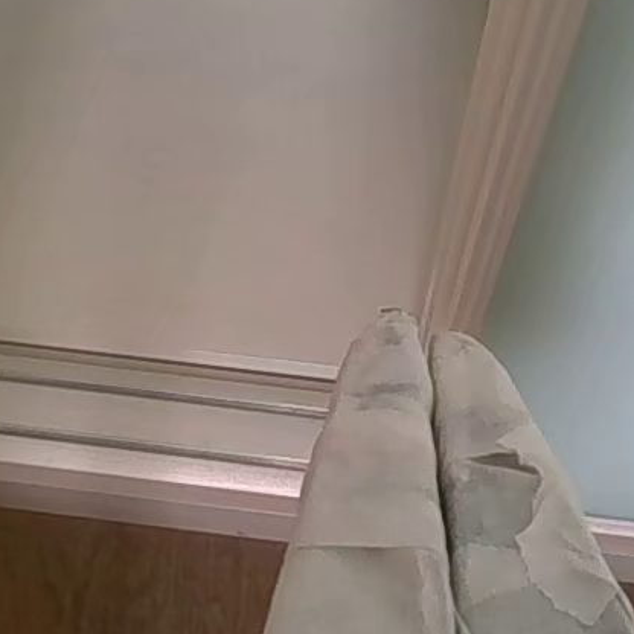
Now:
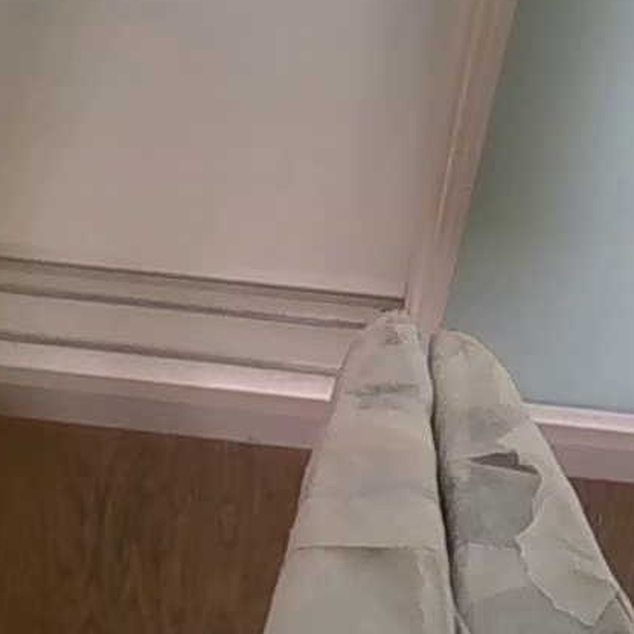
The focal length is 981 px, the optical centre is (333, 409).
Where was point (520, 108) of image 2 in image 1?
[534, 261]
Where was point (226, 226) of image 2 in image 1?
[215, 308]
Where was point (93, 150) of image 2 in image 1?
[76, 222]
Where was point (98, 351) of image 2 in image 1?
[77, 444]
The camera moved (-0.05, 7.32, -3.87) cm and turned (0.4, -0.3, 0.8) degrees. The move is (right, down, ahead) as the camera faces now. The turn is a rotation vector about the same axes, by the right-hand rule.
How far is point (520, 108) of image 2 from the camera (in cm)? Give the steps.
Match in image 1: (534, 261)
Lens distortion: small
Corrected for the turn = (534, 261) rotated by (-0.4, 0.3, -0.8) degrees = (537, 265)
Shift in y = 265 - 108 = 157 px
Pixels from centre = 265 - 409 = -144 px
Depth = (focal length * move down - pixels from centre * move ahead) / shift = (981 * 7.32 - (-144) * (-3.87)) / 157 = (7180.92 - 557.28) / 157 = 6623.64 / 157 = 42.2 cm
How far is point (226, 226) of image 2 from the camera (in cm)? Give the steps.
Match in image 1: (215, 308)
Lens distortion: small
Corrected for the turn = (215, 308) rotated by (-0.4, 0.3, -0.8) degrees = (219, 317)
Shift in y = 317 - 226 = 91 px
Pixels from centre = 317 - 409 = -92 px
Depth = (focal length * move down - pixels from centre * move ahead) / shift = (981 * 7.32 - (-92) * (-3.87)) / 91 = (7180.92 - 356.04) / 91 = 6824.88 / 91 = 75.0 cm
